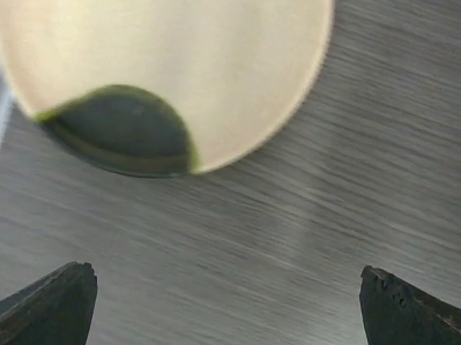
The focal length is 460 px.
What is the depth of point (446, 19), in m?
0.20
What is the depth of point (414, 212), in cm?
21.1
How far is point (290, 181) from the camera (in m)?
0.21
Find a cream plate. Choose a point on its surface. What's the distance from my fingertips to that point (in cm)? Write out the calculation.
Where the fingertips would meet: pixel (228, 276), depth ≈ 14.9 cm
Cream plate: pixel (162, 57), depth ≈ 20.9 cm
Forward = object depth - fingertip depth = 20.9 - 14.9 = 6.0 cm
Right of the fingertips ≈ -3.2 cm
Down from the fingertips ≈ -9.4 cm
Total distance = sqrt(forward^2 + right^2 + down^2) = sqrt(6.0^2 + (-3.2)^2 + (-9.4)^2) = 11.6 cm
